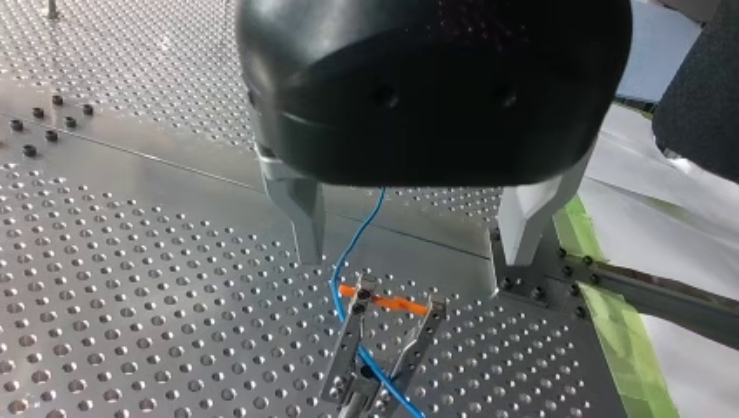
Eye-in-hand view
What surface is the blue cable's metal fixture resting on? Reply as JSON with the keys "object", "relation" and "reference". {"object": "metal fixture", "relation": "on", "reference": "perforated metal table"}
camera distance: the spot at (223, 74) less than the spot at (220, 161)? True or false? False.
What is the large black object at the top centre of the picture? It is the body of the robot's gripper.
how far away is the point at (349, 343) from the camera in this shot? 0.195 meters.
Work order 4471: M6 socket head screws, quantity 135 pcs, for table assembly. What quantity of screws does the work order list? 135 pcs
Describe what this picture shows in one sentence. A robot gripper with two light grey fingers is held over a perforated metal table, where a blue cable runs past a small metal fixture with an orange piece on it.
